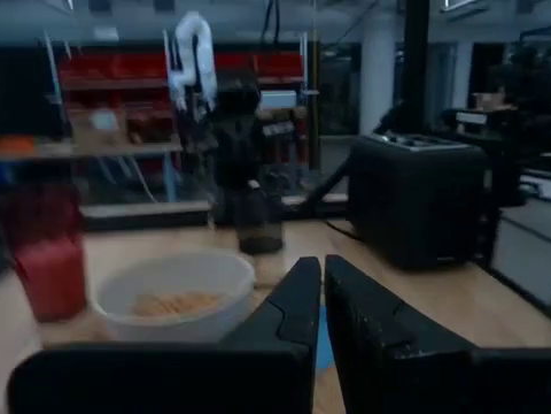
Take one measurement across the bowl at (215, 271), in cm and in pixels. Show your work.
True size ~ 15.1 cm
Edge pixels: (90, 296), (250, 296)
Size in the image = 250 - 90 = 160 px
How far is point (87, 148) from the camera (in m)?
2.77
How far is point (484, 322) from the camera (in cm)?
42.9
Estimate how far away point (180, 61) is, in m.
2.71
